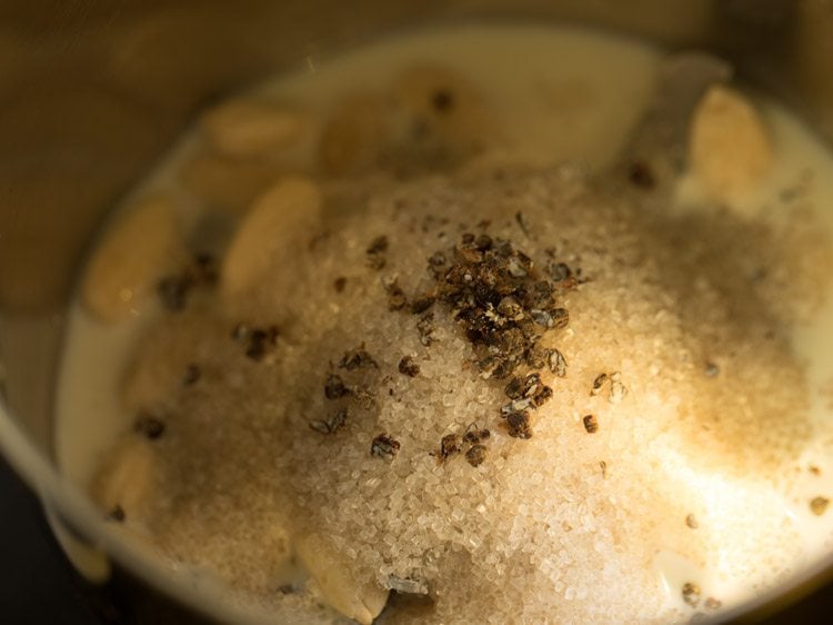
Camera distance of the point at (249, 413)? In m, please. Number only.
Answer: 0.208
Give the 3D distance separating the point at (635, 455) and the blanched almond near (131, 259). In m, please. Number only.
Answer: 0.086
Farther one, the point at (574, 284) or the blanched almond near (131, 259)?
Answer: blanched almond near (131, 259)
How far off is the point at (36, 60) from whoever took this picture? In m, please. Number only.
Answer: 0.218
